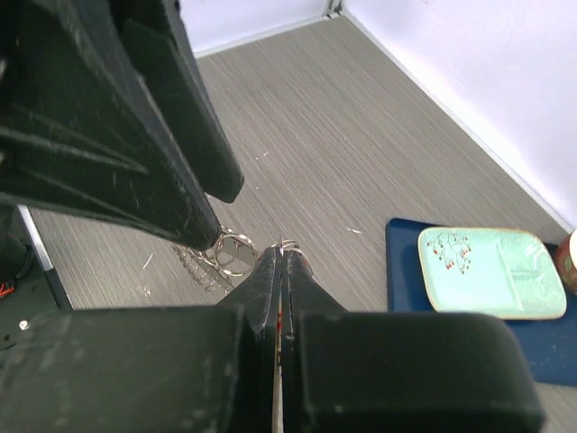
[request] How far does the spot at [236, 208] lie from the point of view of this shot?
[reply] Approx. 51.1 cm
[request] What is the depth value of the spot at [82, 227]?
[reply] Approx. 46.3 cm
[request] Assess if the spot at [452, 140] is at a larger distance from the camera than the spot at [151, 224]. Reply YES or NO.
[reply] YES
[request] How far is the spot at [518, 40] from me, looking through this camera?
[reply] Approx. 55.1 cm
